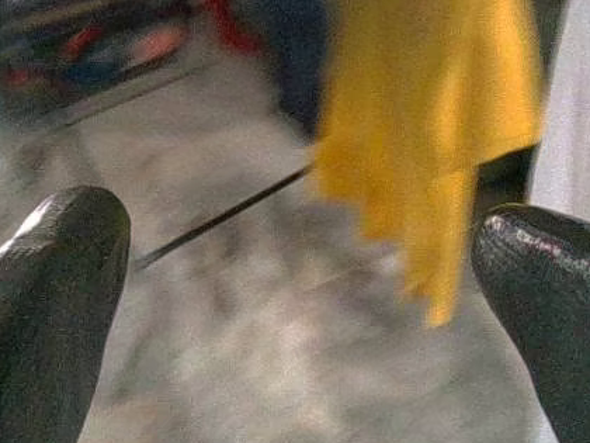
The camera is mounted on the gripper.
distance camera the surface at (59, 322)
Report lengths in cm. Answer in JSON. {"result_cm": 7.1}
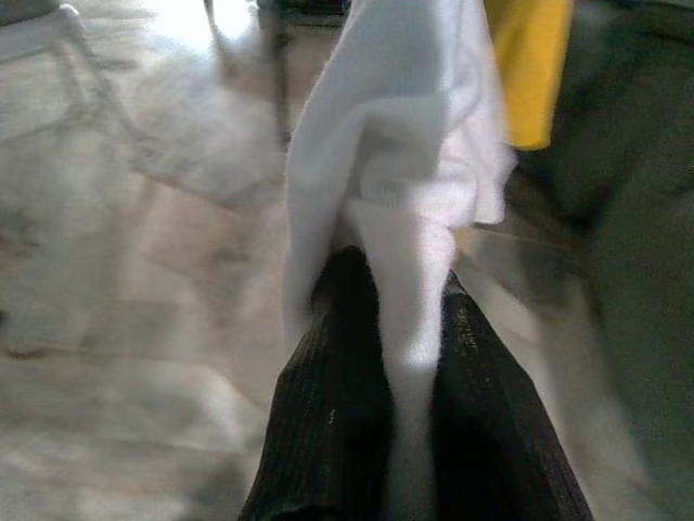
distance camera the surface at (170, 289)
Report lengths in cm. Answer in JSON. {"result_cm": 91.7}
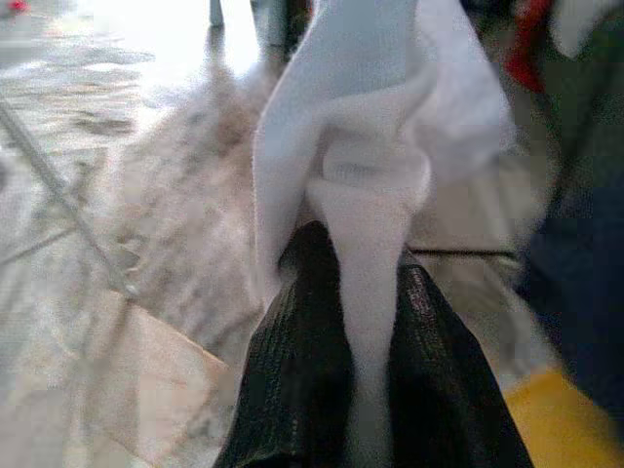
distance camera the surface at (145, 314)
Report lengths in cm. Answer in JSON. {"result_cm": 80.6}
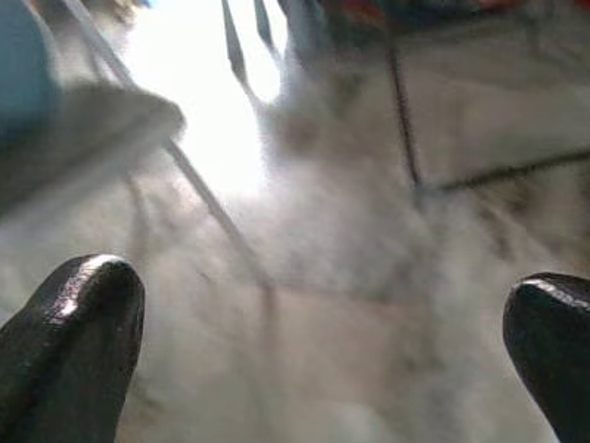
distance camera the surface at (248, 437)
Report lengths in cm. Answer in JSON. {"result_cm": 88.0}
